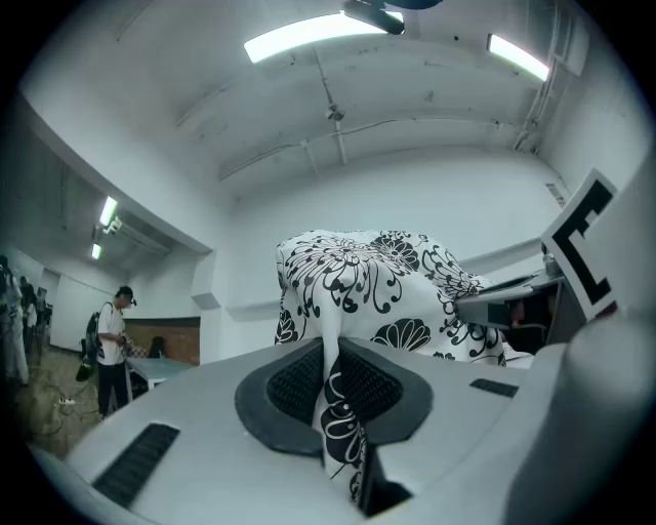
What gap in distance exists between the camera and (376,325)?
0.12 meters

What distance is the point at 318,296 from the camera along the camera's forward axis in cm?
10.4

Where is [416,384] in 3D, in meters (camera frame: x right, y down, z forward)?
(0.033, 0.047, 0.045)

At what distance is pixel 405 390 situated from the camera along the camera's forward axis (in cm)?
4.3

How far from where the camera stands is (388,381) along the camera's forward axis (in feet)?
0.17

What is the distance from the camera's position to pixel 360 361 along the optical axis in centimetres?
7.3

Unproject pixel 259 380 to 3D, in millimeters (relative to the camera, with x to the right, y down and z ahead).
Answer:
(-28, 48, 50)

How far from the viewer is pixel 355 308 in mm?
115

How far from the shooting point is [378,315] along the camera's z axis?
0.399ft

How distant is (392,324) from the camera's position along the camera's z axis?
0.12m

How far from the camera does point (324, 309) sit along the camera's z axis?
0.330 ft

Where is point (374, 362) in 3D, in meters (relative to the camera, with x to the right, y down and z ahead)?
(0.022, 0.050, 0.067)
